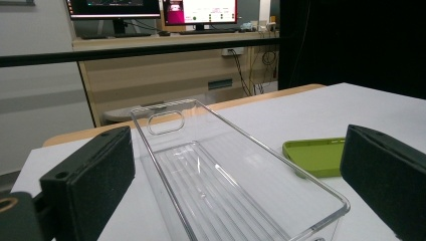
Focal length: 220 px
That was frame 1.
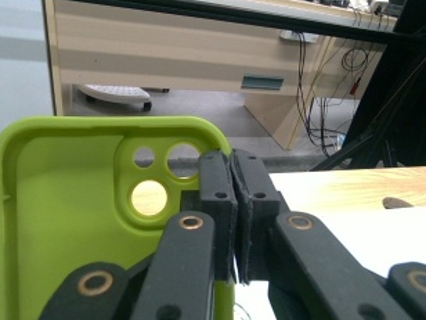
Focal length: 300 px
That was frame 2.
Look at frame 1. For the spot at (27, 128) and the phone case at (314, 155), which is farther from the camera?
spot at (27, 128)

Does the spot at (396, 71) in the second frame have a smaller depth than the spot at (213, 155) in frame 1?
No

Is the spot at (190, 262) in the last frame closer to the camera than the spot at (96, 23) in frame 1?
Yes

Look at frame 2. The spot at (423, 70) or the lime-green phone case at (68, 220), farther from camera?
spot at (423, 70)

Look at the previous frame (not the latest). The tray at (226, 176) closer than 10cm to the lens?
No

